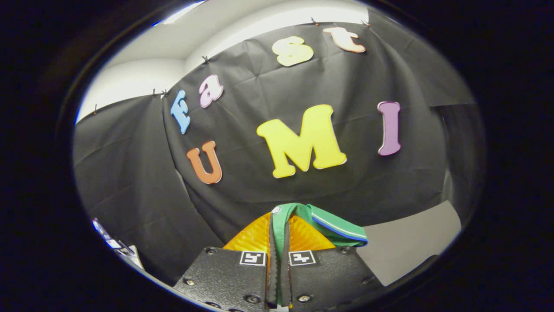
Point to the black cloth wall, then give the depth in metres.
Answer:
(303, 87), 0.529 metres

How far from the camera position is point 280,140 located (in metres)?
0.63

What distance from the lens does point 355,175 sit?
1.925ft

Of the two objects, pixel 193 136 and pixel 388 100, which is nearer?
pixel 388 100

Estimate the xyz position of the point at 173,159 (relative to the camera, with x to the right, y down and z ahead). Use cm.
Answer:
(-86.1, 1.6, 87.3)

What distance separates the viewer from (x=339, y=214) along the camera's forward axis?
0.66 metres

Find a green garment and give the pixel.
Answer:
[329,223]

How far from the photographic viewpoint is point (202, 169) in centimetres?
80.8

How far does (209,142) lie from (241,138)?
0.23 m

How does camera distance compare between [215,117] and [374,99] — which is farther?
[215,117]

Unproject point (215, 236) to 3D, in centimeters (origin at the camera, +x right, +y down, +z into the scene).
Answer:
(-55.7, 77.1, 90.4)

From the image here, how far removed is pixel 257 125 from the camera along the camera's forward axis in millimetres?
635

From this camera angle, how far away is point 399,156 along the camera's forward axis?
495mm

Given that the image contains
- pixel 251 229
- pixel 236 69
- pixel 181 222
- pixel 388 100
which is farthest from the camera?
pixel 181 222

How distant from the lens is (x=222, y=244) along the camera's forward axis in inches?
35.55

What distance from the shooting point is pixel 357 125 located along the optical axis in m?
0.52

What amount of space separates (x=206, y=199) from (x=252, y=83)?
0.88m

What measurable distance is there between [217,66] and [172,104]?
539 millimetres

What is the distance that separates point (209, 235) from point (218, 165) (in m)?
0.73
